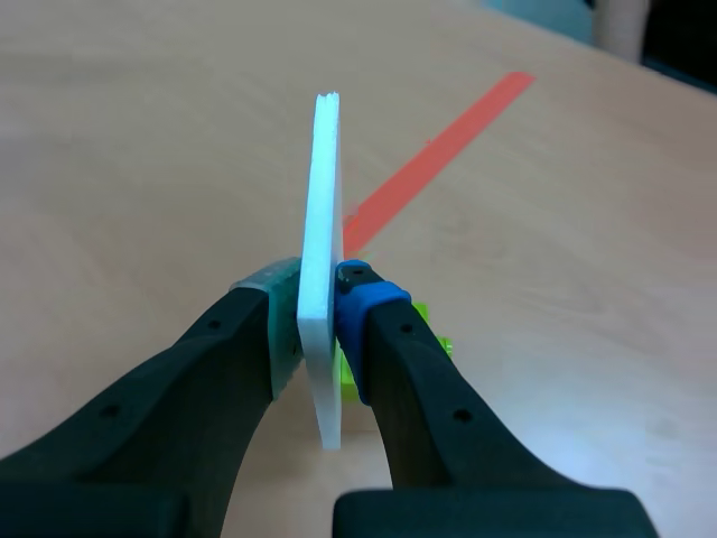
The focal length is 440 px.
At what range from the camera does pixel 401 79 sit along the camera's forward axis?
1.119ft

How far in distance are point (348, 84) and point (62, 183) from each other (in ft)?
0.665

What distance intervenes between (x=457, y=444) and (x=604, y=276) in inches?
8.45

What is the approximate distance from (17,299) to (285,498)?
0.512ft

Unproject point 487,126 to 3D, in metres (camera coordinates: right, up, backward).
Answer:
(0.087, 0.101, -0.312)

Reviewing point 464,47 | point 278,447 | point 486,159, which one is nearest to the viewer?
point 278,447

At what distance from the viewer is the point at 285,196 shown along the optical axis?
255mm

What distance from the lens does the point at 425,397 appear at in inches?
2.68

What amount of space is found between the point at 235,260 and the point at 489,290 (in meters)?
0.131

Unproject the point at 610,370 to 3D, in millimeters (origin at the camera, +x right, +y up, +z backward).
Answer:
(115, -49, -204)

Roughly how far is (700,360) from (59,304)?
308 mm

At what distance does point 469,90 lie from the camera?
339mm

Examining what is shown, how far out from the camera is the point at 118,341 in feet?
0.636

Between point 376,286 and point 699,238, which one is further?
point 699,238

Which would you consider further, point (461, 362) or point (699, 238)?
point (699, 238)

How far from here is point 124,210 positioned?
0.789 feet

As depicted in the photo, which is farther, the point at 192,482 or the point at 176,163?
the point at 176,163

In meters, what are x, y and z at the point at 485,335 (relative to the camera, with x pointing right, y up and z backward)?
(0.058, -0.033, -0.210)

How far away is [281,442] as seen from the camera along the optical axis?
0.570 feet

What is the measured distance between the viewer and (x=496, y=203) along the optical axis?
0.265 meters

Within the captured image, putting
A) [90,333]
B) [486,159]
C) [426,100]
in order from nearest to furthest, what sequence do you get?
[90,333] < [486,159] < [426,100]

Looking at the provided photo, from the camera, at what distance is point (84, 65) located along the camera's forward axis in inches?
12.71

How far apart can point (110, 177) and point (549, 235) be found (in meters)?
0.258
